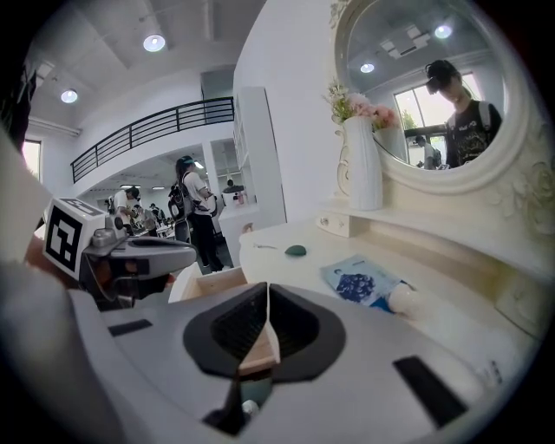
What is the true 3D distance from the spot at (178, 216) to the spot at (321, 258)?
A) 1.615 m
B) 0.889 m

A

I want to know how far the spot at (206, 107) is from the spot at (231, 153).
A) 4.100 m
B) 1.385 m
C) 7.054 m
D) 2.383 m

B

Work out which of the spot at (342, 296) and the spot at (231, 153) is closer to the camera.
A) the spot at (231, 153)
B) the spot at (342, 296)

B

